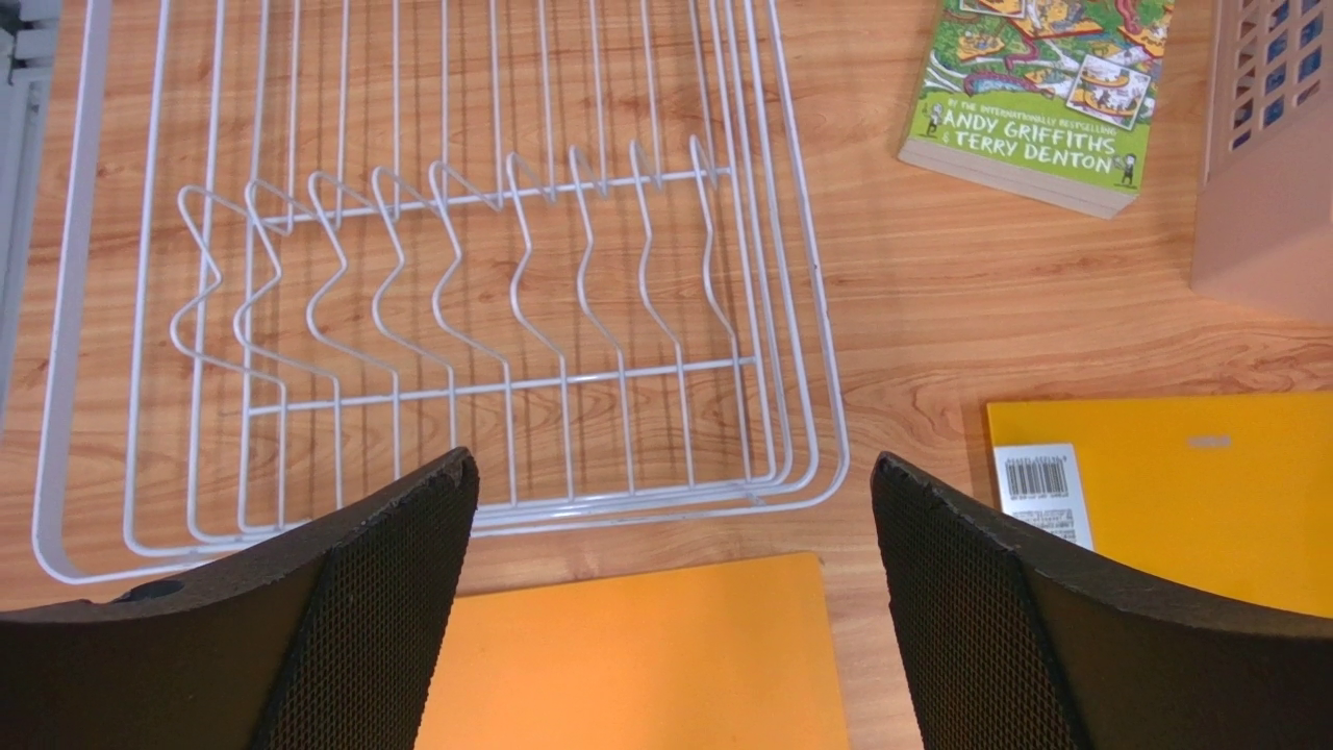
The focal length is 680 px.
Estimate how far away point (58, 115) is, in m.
0.42
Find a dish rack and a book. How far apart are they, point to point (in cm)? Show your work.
Dish rack: pixel (455, 284), depth ≈ 39.2 cm
Book: pixel (1034, 110), depth ≈ 38.5 cm
Difference in the image plane ≈ 34.8 cm
Depth difference = 39.2 - 38.5 = 0.7 cm
Total distance = sqrt(difference in the image plane^2 + depth difference^2) = sqrt(34.8^2 + 0.7^2) = 34.8 cm
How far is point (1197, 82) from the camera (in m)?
0.42
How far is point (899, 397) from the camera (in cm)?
37.5
